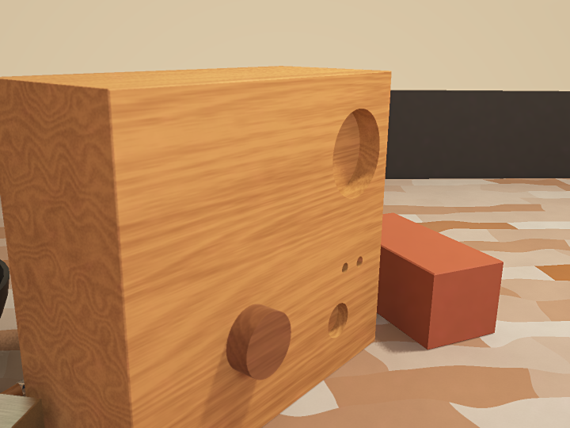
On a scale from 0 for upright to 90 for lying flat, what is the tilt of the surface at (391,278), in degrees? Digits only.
0
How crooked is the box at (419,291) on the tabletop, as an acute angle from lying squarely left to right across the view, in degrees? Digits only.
65
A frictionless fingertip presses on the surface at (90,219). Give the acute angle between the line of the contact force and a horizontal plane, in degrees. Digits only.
0
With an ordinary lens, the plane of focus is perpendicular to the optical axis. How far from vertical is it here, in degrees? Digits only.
16
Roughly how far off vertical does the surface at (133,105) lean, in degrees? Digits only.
0
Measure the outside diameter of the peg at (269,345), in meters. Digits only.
0.03
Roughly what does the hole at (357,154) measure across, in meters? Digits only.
0.05
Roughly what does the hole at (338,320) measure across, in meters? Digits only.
0.02
